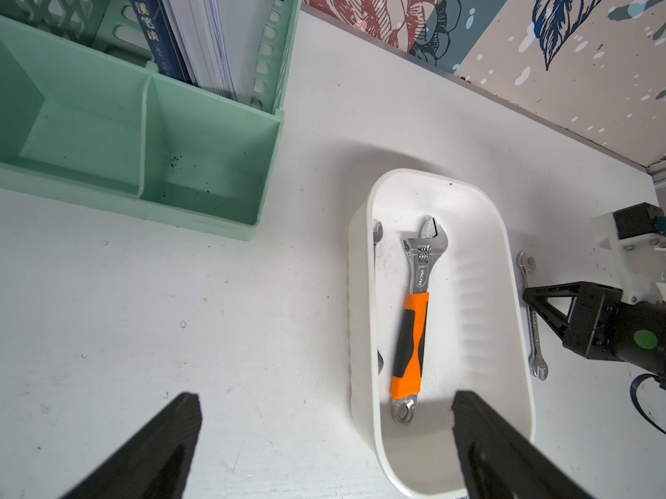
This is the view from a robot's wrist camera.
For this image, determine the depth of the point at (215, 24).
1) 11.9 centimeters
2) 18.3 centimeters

2) 18.3 centimeters

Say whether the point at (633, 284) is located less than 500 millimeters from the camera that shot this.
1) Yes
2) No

1) Yes

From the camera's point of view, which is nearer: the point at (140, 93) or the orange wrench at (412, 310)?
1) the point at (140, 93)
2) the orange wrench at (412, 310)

1) the point at (140, 93)

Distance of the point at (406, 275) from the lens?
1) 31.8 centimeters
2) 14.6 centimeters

1) 31.8 centimeters

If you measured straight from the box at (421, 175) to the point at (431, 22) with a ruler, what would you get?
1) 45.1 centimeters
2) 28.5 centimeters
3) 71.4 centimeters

2) 28.5 centimeters

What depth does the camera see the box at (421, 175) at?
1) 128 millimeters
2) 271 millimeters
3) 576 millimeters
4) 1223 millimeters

2) 271 millimeters

